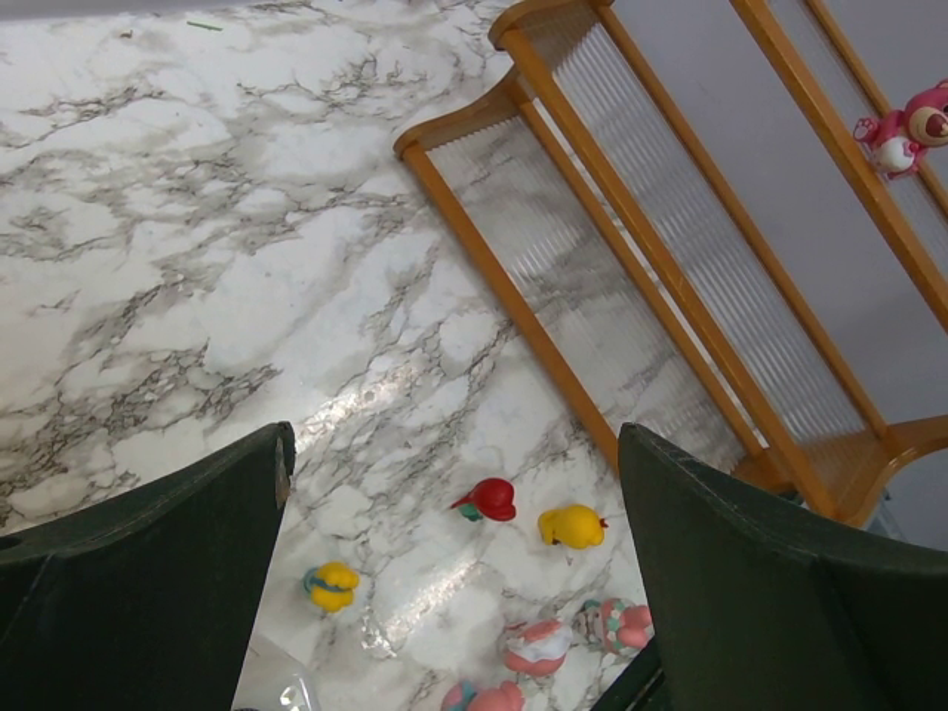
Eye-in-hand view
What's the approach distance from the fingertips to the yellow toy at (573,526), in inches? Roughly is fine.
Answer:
About 5 inches
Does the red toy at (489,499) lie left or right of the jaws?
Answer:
Right
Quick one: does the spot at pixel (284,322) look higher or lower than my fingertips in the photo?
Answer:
Higher
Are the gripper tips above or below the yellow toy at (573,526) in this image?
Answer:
Above
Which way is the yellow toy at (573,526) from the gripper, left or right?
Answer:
Right
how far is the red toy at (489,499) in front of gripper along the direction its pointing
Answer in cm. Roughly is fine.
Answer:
About 13 centimetres
